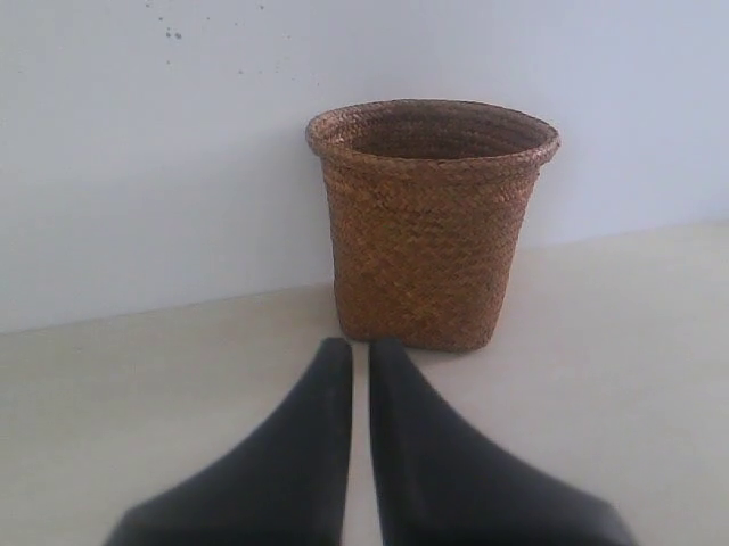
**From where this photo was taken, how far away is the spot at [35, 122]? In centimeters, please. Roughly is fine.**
53

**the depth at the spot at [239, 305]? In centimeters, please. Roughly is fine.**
68

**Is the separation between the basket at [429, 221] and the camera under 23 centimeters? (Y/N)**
N

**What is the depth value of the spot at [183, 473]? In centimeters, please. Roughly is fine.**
44

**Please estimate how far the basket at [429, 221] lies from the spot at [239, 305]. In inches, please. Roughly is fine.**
11

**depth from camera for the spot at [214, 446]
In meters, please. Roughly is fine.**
0.47

